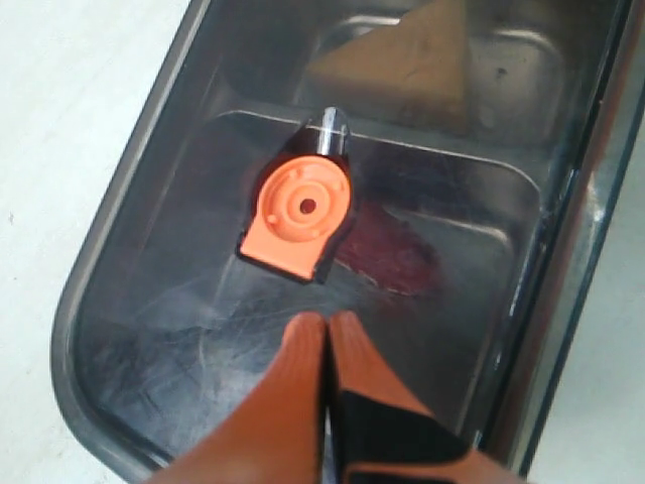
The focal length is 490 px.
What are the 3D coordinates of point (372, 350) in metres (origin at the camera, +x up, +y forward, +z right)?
(-0.025, 0.096, 0.010)

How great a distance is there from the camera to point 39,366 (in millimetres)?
259

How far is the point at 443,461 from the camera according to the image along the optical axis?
0.204 ft

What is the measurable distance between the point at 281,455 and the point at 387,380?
0.03 metres

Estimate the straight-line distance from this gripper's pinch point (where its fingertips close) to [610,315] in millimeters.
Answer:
127

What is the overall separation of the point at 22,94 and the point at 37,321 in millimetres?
152

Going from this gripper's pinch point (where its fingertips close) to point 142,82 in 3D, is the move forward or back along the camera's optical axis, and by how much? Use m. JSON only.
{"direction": "forward", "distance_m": 0.170}

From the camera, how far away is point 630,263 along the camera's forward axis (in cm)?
19.1

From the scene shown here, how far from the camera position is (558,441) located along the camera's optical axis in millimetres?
182

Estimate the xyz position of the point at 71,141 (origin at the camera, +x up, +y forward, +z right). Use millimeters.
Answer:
(46, 296, -148)

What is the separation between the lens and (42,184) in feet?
0.97

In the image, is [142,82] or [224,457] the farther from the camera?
[142,82]

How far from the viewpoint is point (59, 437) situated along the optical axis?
242 millimetres

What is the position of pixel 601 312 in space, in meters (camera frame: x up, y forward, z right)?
(-0.035, 0.190, 0.106)

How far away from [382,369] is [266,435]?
0.03 meters

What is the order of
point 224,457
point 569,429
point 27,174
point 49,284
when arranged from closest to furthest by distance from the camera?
1. point 224,457
2. point 569,429
3. point 49,284
4. point 27,174

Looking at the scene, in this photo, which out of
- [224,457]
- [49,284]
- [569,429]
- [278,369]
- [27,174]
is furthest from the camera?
[27,174]

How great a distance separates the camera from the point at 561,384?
0.19 metres

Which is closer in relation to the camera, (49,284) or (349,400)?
(349,400)

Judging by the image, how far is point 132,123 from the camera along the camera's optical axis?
0.929ft

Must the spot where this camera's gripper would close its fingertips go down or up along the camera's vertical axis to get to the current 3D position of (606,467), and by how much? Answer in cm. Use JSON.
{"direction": "down", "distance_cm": 5.5}

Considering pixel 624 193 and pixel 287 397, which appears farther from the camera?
pixel 624 193

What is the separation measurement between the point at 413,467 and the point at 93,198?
261 millimetres

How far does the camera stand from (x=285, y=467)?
6.1 cm

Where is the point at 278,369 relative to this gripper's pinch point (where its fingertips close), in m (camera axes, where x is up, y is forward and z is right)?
(0.005, -0.031, -0.009)
